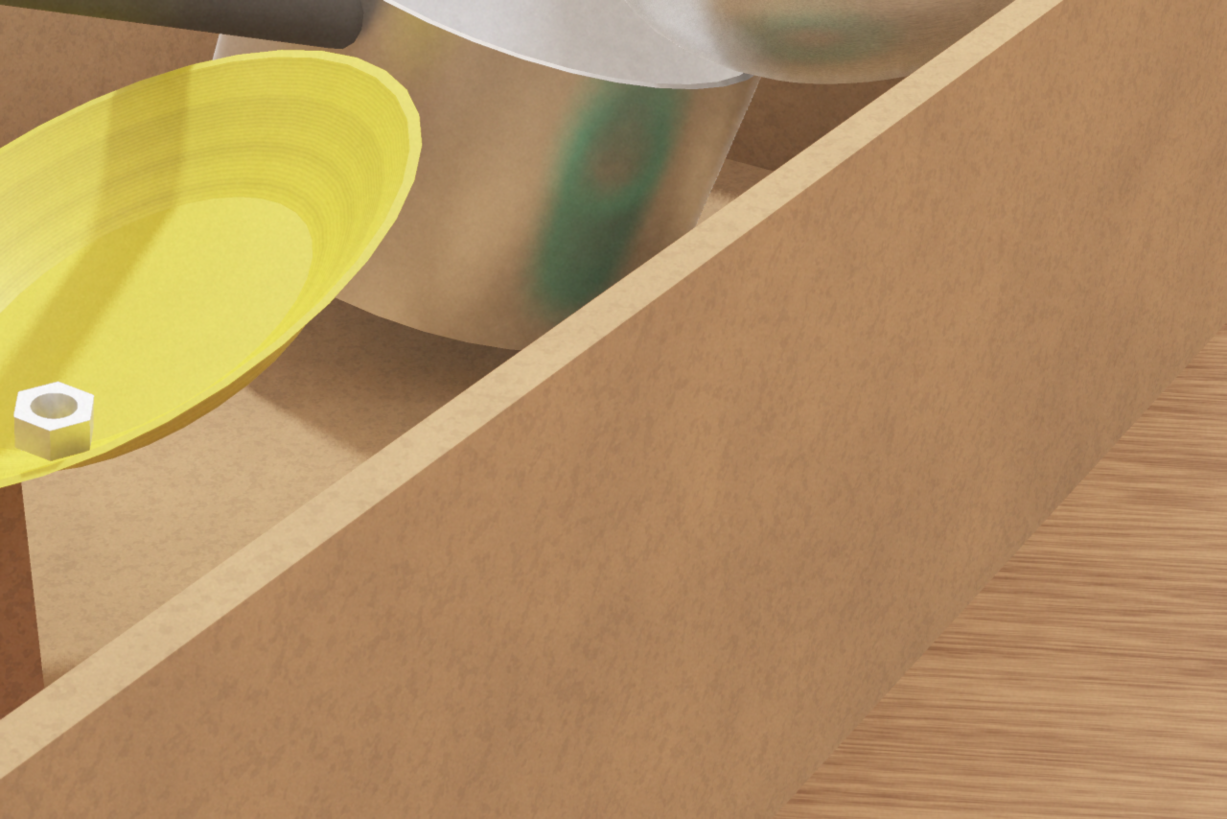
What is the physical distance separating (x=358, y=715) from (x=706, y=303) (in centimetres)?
12.3

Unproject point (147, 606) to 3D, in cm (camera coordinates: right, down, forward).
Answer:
(-12.7, 5.4, 71.0)

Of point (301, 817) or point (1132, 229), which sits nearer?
point (301, 817)

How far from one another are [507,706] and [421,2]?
460 mm

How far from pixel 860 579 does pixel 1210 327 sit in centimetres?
26.2

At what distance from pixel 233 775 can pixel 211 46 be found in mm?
610

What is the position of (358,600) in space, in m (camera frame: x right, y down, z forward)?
(-0.044, 0.033, 0.443)

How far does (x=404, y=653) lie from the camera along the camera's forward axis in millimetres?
461

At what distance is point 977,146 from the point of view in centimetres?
63.3

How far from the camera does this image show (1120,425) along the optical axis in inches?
31.52

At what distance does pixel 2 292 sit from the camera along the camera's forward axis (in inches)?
26.19

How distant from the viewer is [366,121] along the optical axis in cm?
63.7

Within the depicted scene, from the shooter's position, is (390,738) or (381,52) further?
(381,52)

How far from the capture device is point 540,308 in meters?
0.801

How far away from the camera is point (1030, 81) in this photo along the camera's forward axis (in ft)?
2.140

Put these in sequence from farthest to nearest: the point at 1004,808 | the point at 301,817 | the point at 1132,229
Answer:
the point at 1132,229 > the point at 1004,808 > the point at 301,817

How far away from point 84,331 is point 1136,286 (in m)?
0.318

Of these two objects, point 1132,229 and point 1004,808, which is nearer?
point 1004,808

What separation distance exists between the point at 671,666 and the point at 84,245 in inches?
8.27

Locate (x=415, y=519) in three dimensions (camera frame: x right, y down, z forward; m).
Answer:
(-0.034, 0.019, 0.452)

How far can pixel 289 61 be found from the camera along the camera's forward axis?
66.8 cm

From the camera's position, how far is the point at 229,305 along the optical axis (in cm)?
62.1

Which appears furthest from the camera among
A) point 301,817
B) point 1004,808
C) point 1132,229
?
point 1132,229
